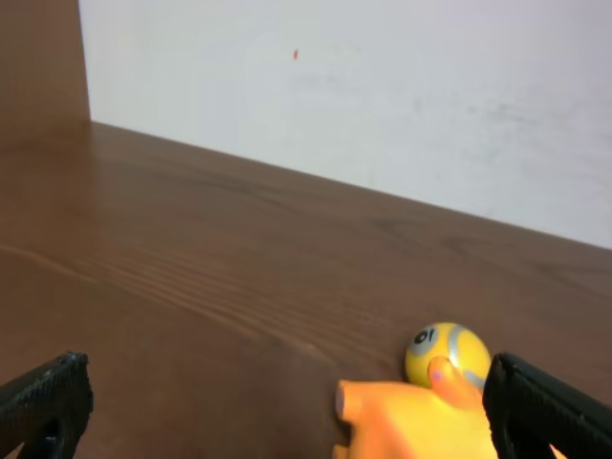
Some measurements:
Estimate the distance between the camera and point (41, 31). (Unit: cm) -> 56.2 cm
Which is closer to the camera if you compare point (165, 28) and point (488, 315)? -> point (488, 315)
I'm trying to figure out if point (603, 333) or point (319, 361) is closer to the camera. Which? -> point (319, 361)
What distance is point (412, 351) from the camera at, in cm? -> 30.2 cm
